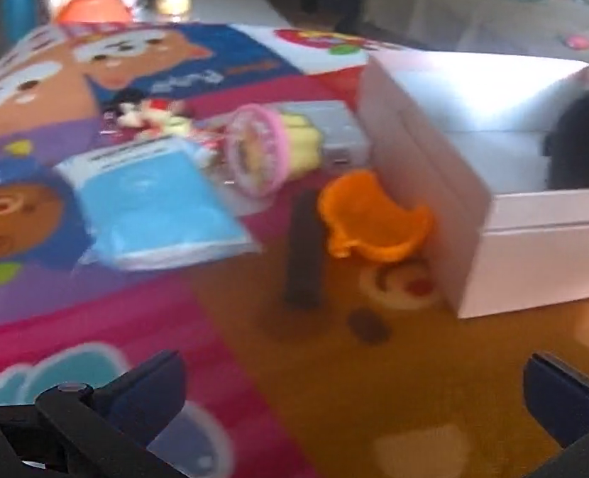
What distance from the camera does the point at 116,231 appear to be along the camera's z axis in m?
0.236

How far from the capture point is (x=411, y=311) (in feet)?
0.816

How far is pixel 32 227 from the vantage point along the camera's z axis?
0.292 m

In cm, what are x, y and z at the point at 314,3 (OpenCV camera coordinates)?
(7.3, -105.3, 221.3)

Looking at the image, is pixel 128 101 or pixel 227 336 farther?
pixel 128 101

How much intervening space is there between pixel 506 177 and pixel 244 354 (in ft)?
0.729

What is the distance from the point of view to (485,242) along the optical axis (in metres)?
0.221

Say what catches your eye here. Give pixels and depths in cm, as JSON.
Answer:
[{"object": "pink round toy", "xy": [258, 149], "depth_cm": 30.6}, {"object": "dark bar", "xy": [304, 255], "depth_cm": 26.2}, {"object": "orange toy", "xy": [371, 220], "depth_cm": 27.1}, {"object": "blue packet", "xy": [152, 199], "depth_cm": 24.9}]

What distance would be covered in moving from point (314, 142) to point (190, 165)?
87 millimetres

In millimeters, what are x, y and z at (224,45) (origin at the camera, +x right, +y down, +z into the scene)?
(-76, -201, 529)

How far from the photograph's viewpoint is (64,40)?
53.2cm

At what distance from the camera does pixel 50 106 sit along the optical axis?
15.99 inches

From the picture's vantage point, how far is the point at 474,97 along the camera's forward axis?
38.3 cm

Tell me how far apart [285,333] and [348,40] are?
0.448 m

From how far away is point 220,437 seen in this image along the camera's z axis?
0.193 meters

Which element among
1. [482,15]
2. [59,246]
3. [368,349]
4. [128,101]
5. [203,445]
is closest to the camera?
[203,445]

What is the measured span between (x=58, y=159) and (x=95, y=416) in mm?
309

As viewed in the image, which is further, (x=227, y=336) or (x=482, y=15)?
(x=482, y=15)
